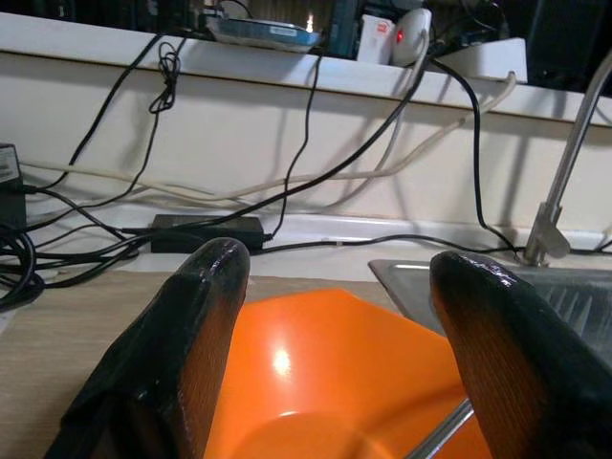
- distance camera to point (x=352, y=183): 54.9 cm.
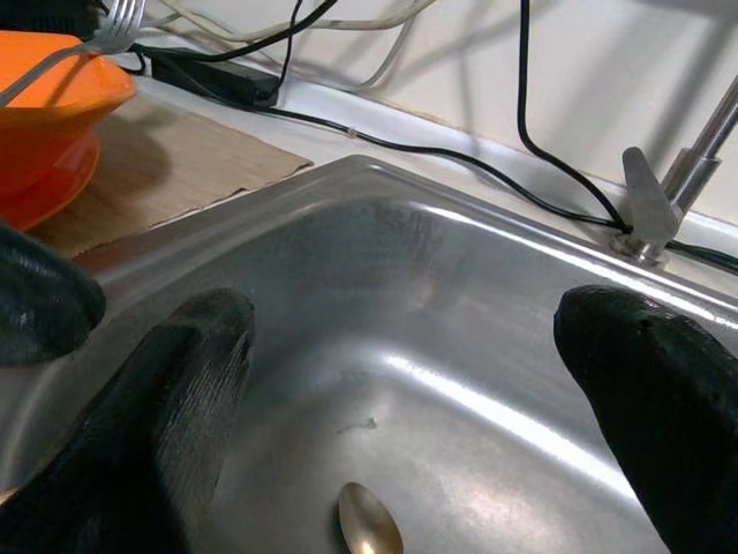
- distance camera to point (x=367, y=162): 43.5 cm.
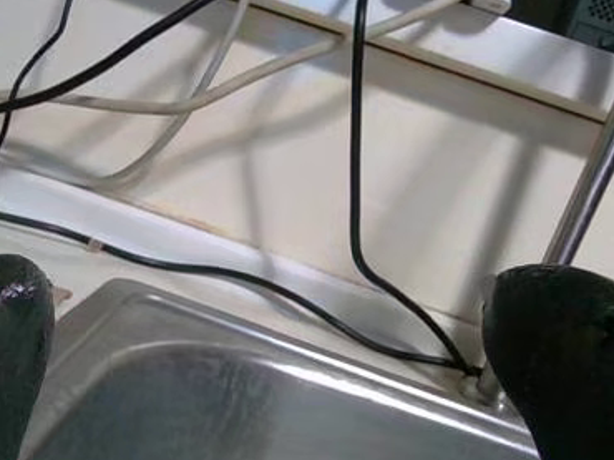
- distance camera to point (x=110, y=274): 43.8 cm.
